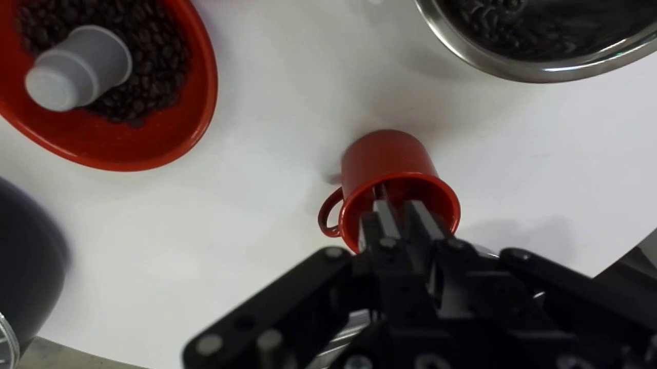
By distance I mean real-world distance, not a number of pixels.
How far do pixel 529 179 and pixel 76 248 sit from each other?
0.481m

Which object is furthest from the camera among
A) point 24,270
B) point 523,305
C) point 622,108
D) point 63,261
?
point 63,261

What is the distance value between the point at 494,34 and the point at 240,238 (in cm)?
30.4

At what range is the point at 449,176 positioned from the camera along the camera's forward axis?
0.361 meters

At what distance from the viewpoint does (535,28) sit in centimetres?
23.3

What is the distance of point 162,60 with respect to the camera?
0.942 ft

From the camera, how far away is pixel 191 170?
14.04 inches

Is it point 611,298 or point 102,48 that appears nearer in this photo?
point 611,298

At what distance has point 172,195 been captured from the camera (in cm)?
37.3

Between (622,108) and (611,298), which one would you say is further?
(622,108)

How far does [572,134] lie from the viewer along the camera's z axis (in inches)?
13.22

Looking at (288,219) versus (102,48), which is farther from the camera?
(288,219)

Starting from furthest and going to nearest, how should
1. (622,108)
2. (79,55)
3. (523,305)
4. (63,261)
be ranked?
1. (63,261)
2. (622,108)
3. (79,55)
4. (523,305)

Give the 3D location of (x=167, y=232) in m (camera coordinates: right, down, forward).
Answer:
(-0.171, 0.051, 0.402)

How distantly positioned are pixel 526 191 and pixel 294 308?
345 millimetres

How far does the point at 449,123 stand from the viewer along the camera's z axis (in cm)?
32.9

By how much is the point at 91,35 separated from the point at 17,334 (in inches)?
11.27

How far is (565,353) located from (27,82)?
0.293 m

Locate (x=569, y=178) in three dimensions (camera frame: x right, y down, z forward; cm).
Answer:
(23.3, -0.6, 36.3)

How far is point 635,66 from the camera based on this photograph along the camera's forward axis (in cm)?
30.0

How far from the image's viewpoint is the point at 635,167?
35.6cm

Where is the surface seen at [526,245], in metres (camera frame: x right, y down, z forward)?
(0.219, 0.067, 0.416)
